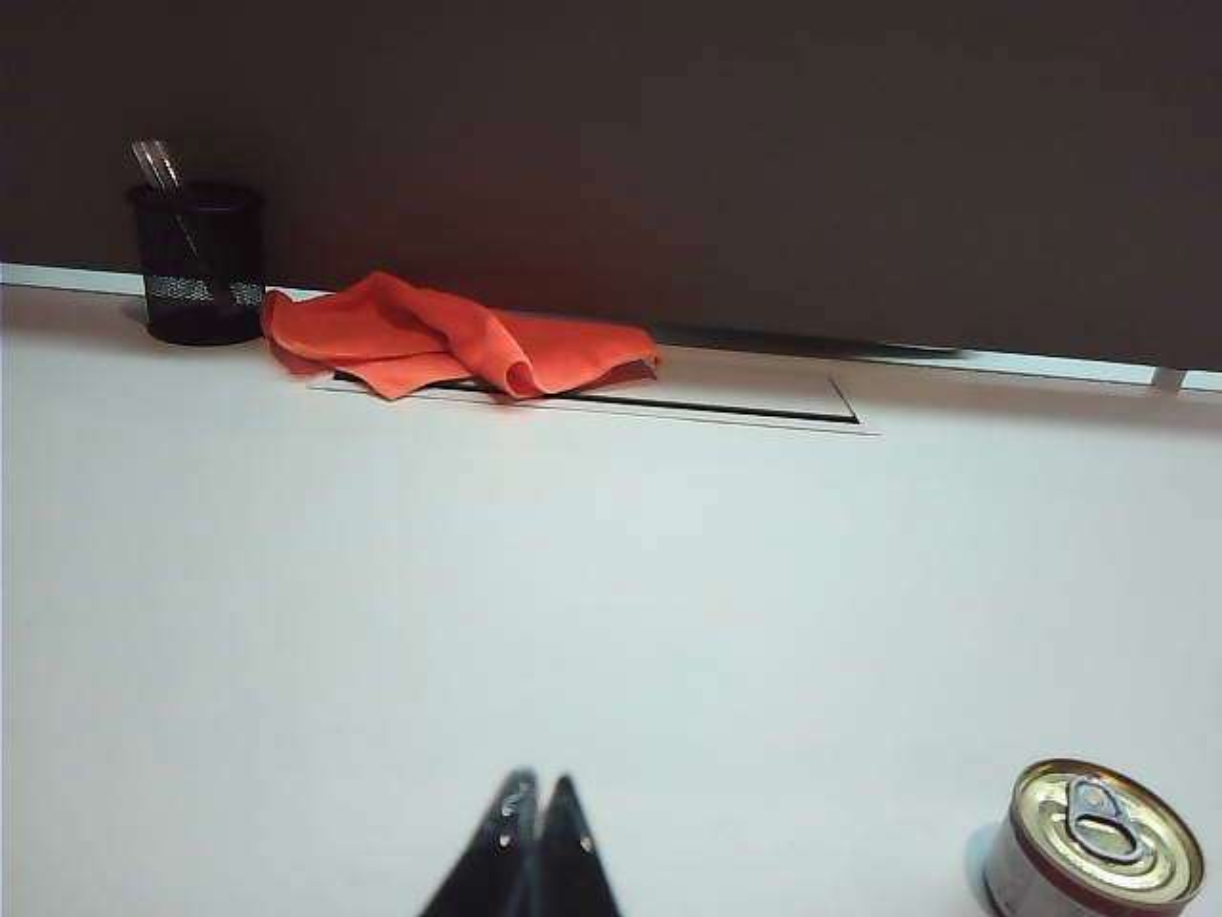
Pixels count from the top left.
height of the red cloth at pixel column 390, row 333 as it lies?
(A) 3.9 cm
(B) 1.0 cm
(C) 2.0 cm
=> A
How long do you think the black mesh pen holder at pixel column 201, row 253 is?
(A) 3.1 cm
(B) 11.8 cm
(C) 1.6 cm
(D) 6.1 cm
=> B
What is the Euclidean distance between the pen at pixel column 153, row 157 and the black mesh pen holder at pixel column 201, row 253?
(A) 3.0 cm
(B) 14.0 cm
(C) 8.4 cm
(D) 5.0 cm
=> C
